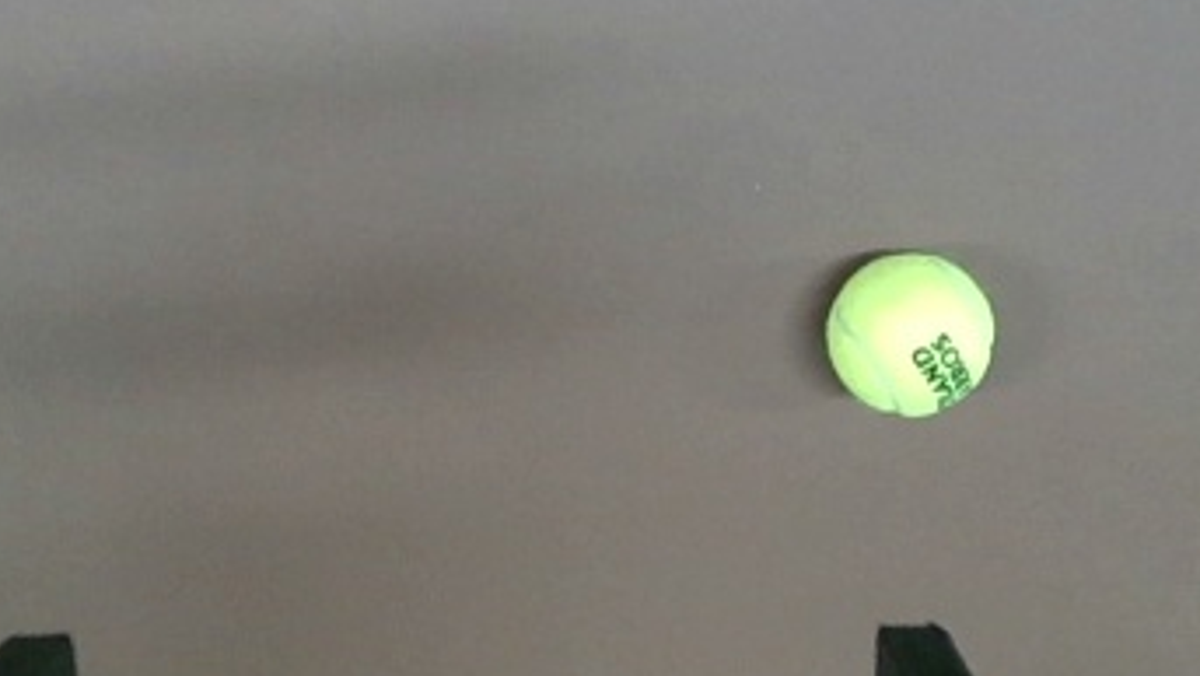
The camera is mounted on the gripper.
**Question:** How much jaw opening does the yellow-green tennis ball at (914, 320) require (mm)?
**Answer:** 67mm

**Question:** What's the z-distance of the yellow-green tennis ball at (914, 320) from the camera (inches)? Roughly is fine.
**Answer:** 22in

